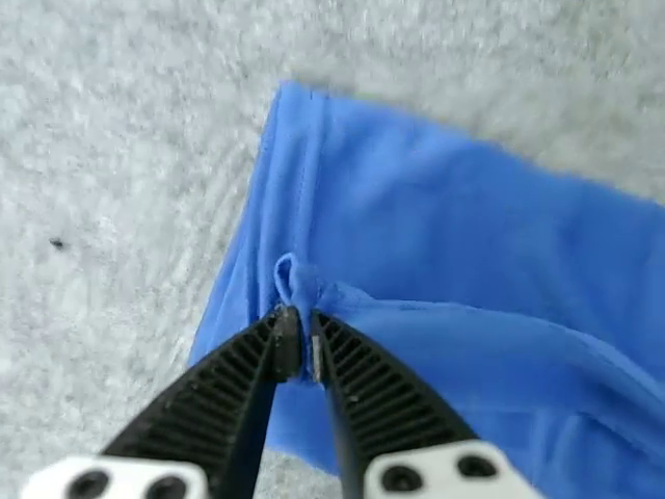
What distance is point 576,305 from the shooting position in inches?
7.88

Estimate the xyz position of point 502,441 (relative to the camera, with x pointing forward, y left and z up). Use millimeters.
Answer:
(197, -75, -82)

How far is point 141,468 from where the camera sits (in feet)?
0.238

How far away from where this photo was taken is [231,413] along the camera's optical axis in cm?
9.0

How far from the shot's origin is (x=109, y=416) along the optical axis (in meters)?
0.218

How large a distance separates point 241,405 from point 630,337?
7.21 inches

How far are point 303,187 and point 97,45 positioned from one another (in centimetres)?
9.8

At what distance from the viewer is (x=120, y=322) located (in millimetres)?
208

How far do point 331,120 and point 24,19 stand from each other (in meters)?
0.126

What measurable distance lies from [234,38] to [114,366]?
14.9 cm

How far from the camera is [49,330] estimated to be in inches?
8.18

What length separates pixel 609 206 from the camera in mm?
197

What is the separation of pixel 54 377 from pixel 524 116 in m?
0.233

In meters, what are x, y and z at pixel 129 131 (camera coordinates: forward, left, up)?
(0.193, 0.078, 0.045)

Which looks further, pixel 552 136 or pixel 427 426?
pixel 552 136

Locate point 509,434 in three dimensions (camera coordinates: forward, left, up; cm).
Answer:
(19.6, -7.8, -7.9)

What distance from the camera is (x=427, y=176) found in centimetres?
18.9

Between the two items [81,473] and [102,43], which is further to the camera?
[102,43]

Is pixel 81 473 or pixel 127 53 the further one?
pixel 127 53

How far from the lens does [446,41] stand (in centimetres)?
18.9

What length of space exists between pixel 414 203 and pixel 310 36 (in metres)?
0.077
